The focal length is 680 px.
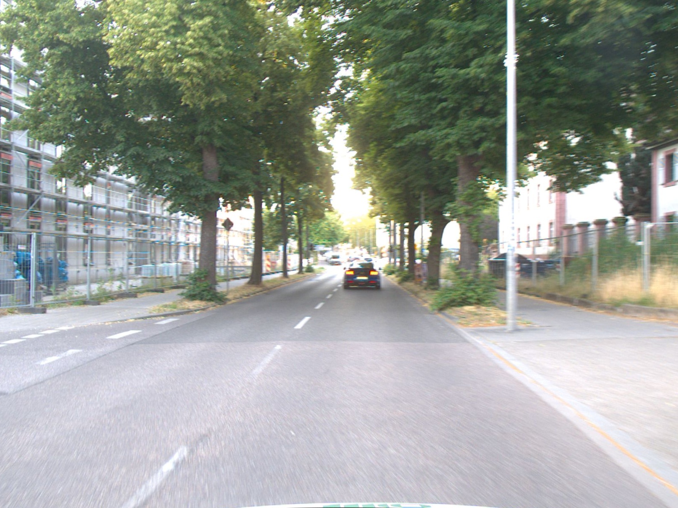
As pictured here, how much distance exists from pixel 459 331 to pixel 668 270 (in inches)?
234

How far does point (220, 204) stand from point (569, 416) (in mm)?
18399

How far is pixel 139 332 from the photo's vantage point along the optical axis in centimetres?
1432

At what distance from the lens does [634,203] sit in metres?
38.2

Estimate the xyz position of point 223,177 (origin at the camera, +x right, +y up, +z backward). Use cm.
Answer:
(-419, 268, -2496)

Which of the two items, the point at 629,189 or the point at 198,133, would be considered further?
the point at 629,189

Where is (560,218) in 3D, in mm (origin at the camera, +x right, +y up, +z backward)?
(17326, 2635, -53348)

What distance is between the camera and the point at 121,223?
171ft

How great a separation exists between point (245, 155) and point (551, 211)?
3594cm

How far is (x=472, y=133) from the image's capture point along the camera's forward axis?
1782cm

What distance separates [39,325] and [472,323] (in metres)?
9.63

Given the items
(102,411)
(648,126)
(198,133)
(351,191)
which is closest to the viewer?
(102,411)

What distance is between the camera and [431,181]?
28051mm

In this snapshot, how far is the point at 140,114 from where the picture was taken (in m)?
21.7

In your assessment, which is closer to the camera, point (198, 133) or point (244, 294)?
point (198, 133)

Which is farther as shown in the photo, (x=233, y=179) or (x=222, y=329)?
(x=233, y=179)

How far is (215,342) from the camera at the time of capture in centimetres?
1220

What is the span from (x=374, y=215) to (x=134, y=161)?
5753 cm

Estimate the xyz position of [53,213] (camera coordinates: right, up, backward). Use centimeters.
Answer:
(-1698, 232, -4073)

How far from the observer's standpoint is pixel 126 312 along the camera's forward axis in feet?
61.3

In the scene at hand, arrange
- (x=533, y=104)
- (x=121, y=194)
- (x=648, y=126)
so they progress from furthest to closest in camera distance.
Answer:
(x=121, y=194) > (x=648, y=126) > (x=533, y=104)

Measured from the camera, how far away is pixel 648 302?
15.9 m

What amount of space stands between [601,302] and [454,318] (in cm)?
481
